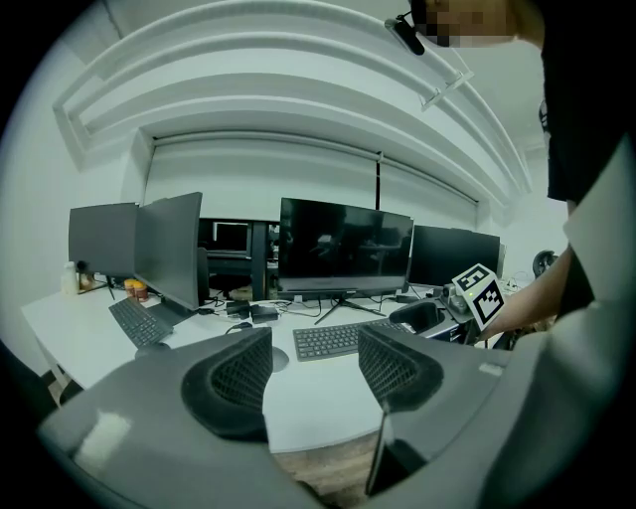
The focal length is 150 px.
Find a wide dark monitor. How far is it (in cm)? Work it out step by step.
Position in the image: (336, 250)
Edges: (339, 293), (348, 206)
Apparent size = √((348 - 339)² + (293 - 206)²) = 87 px
Actual size ≈ 35.9 cm
Depth = focal length × actual size / apparent size = 150 × 35.9 / 87 = 61.9 cm
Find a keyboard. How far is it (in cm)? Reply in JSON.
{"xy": [325, 342], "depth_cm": 42.7}
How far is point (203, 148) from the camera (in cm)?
75.6
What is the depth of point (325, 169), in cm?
96.3
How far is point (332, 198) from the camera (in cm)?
99.7
